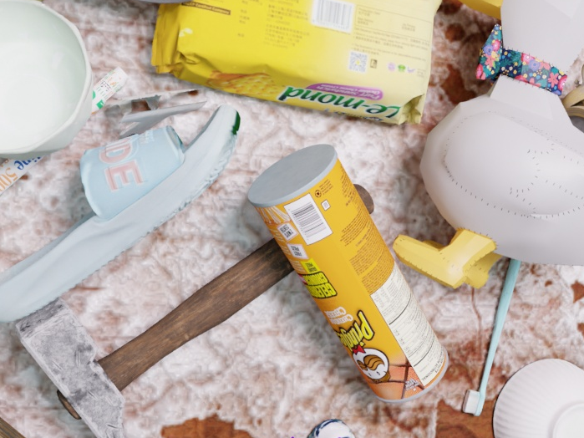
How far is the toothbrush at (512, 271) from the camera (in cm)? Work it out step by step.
Opposite edges: (514, 259), (470, 414)
True size parallel to the image plane ≈ 15.4 cm
Size in pixels = √((514 − 470)² + (414 − 259)²) = 161 px
Focal length ≈ 770 px
Distance = focal length × true size / size in pixels = 770 × 15.4 / 161 = 73.7 cm
